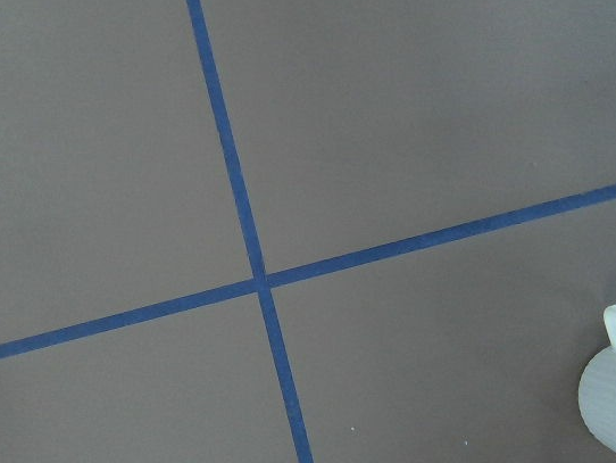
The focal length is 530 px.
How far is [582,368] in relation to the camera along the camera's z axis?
0.37 meters

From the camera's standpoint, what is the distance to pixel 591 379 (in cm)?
36.2

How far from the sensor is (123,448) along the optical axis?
0.37 meters

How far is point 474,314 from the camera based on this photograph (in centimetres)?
37.6

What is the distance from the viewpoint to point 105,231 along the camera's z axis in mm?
381

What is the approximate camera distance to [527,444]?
1.210ft

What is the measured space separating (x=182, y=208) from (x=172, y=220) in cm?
1.1

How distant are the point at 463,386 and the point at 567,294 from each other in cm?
9.8

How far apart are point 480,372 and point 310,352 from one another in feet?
0.39

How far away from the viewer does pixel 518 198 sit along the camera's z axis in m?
0.38

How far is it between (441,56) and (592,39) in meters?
0.11

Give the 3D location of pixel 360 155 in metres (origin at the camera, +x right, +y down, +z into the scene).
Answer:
(0.038, -0.055, 0.385)

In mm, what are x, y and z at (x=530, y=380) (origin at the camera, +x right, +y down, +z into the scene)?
(155, 104, 373)

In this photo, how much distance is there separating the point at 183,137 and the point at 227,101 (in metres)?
0.04

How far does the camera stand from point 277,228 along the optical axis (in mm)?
382

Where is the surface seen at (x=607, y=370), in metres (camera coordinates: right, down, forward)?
(0.198, 0.092, 0.355)

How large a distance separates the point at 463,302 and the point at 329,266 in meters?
0.10

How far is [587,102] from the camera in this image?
38.8 centimetres
